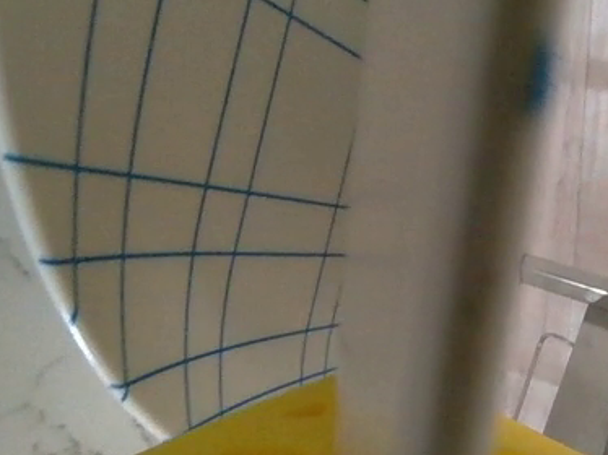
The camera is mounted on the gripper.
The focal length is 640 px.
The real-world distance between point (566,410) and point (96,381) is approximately 28 centimetres.
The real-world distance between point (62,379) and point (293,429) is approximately 5 centimetres.
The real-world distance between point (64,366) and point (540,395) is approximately 33 centimetres.
